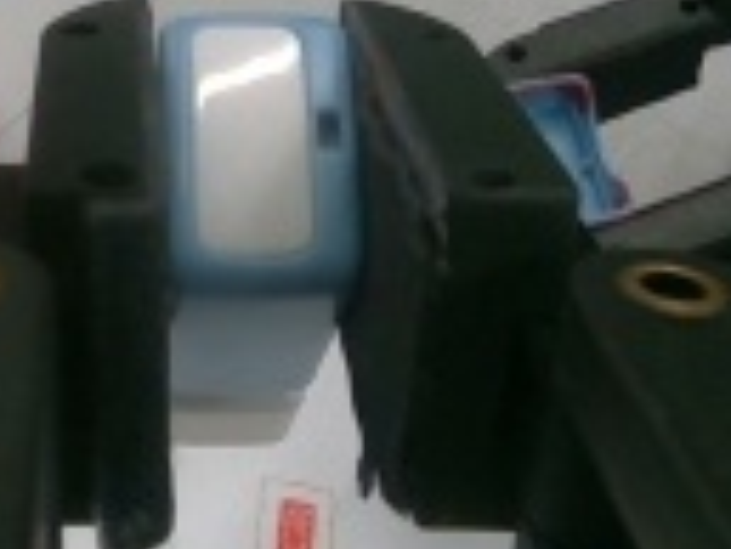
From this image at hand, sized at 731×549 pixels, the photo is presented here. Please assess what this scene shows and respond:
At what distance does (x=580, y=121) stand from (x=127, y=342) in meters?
0.121

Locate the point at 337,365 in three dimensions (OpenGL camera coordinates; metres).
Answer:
(-0.006, -0.017, -0.238)

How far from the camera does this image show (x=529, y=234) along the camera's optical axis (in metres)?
0.087

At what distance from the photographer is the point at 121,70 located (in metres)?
0.100

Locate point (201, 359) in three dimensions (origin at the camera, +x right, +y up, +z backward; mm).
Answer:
(-15, -8, -111)

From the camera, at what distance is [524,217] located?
87 millimetres

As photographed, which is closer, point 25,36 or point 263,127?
point 263,127

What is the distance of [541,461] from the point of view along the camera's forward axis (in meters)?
0.090

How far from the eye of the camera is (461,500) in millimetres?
96

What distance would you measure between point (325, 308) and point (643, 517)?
0.129ft

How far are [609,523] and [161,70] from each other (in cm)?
5.2

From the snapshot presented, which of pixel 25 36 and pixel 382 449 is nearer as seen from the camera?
pixel 382 449

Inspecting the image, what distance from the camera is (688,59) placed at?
0.677 feet

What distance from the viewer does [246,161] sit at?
0.103 metres

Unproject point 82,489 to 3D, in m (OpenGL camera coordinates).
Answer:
(-0.022, -0.016, -0.092)

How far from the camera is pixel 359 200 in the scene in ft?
0.342

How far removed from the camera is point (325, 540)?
0.215 metres

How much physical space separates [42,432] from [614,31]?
0.152 metres

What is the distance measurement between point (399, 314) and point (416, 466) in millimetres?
12

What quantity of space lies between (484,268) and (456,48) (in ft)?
0.094
